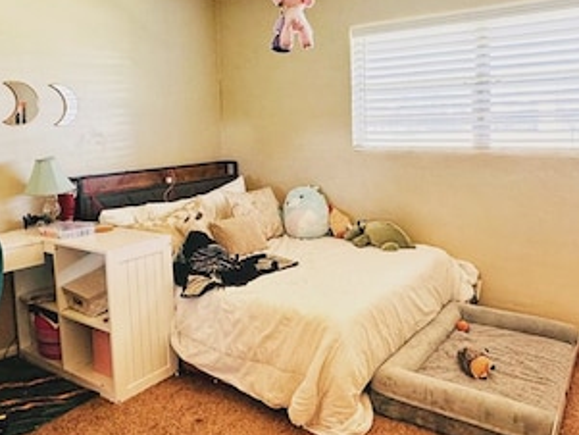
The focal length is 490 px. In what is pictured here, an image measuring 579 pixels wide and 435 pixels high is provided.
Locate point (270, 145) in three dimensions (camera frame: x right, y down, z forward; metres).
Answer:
(-0.14, -0.63, 4.03)

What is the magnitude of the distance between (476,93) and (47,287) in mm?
2979

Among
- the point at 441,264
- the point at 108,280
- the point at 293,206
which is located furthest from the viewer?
the point at 293,206

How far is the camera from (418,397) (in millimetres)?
2220

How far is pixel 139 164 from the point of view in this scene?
3.66 m

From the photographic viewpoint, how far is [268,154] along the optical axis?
4.06 meters

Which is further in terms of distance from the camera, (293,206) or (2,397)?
(293,206)

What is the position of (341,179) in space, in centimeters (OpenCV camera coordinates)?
(41, -31, 369)

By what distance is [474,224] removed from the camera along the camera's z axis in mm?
3133

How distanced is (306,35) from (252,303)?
1.32m

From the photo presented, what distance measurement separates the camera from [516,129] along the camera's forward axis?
287 cm

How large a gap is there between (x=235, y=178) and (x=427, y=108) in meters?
1.79

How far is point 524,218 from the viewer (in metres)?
2.94

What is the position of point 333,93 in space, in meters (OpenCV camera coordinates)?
(0.35, -0.96, 3.59)

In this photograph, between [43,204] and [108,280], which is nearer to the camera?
[108,280]

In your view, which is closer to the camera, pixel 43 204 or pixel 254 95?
pixel 43 204

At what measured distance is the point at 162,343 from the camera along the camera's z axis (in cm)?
279

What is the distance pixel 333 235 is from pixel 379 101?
103 cm

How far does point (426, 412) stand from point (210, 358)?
3.60ft

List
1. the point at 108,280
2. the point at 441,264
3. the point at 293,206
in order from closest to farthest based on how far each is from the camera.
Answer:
the point at 108,280, the point at 441,264, the point at 293,206

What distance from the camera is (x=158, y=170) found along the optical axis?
364cm

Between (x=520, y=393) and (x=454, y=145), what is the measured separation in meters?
1.54

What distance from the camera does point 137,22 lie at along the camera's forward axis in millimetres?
3508
